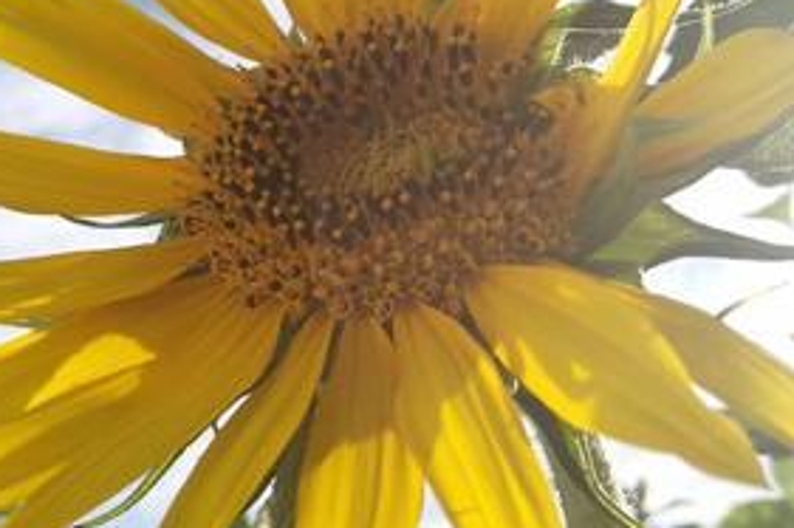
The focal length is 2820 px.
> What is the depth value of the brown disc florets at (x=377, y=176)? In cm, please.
33.6
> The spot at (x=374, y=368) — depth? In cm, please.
30.2
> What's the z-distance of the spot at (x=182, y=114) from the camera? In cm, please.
33.8
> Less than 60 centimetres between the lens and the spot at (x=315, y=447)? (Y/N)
Y.
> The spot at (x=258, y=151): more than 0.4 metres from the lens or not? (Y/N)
N.
